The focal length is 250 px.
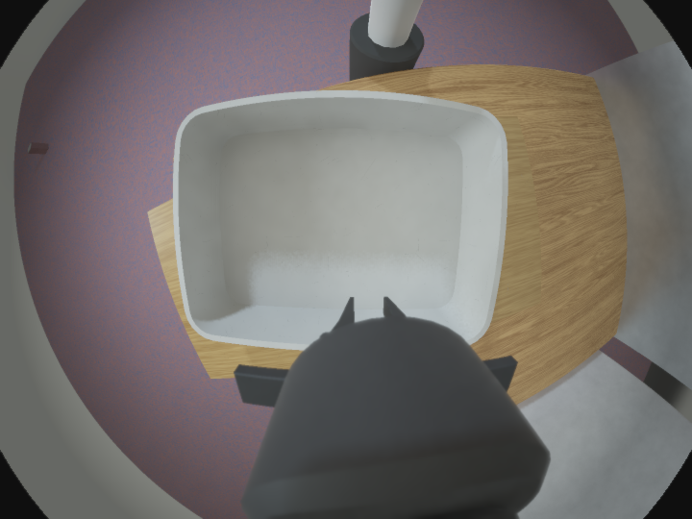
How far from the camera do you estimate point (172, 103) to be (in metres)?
0.971

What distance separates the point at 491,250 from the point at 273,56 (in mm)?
1383

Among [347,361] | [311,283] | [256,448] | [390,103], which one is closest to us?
[347,361]

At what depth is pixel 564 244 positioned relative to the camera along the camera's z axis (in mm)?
268

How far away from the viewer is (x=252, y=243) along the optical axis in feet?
0.882

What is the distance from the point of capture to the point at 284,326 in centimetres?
23.6

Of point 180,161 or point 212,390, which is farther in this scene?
point 212,390

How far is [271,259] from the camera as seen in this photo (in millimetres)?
272

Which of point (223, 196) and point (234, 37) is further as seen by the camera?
point (234, 37)

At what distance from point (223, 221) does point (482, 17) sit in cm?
187.8

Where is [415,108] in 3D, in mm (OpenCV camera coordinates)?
(59, -127, 174)

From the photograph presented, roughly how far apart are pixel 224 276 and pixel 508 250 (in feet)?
1.192

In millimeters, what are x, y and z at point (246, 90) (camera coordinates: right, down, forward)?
(-508, -862, 977)

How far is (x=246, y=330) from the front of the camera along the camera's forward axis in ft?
0.729

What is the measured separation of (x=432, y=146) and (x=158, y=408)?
2616mm

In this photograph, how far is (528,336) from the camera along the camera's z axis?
0.982 ft

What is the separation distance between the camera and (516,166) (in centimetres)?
24.8

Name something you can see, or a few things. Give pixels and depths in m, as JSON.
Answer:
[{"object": "bin", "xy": [337, 213], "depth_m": 0.261}]
